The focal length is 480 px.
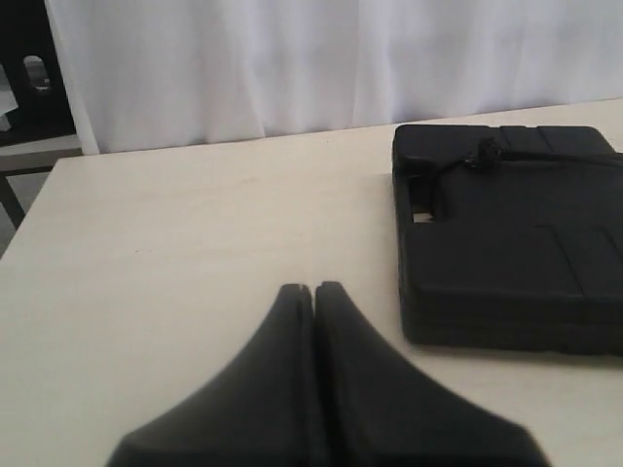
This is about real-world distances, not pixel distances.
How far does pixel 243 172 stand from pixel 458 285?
1.107 feet

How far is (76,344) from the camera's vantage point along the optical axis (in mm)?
365

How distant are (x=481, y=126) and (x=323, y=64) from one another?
8.98 inches

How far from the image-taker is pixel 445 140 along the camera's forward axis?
0.51 meters

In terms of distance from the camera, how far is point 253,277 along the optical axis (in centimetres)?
42.5

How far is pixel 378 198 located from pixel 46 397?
0.35 metres

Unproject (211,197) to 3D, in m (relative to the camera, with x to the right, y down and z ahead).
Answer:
(-0.111, -0.016, 0.544)

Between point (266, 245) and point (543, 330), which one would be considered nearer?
point (543, 330)

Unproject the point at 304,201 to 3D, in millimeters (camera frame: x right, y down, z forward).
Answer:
(-6, -11, 531)

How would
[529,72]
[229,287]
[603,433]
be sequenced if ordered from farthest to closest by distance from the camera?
[529,72] > [229,287] > [603,433]

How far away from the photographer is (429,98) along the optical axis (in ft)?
2.31

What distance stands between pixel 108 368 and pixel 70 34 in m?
0.40

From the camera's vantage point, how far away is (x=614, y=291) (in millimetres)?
315

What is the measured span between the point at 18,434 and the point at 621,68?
2.925ft

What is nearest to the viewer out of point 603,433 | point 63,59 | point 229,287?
point 603,433

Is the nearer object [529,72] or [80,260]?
[80,260]

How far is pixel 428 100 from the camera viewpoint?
706mm

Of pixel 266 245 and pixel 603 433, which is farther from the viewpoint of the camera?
pixel 266 245

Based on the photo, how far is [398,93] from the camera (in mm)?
689

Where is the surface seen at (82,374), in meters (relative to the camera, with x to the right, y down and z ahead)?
(-0.160, 0.115, 0.341)

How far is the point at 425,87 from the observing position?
0.69 m

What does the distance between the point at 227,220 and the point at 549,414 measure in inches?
13.11

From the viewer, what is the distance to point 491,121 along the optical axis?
0.71 meters
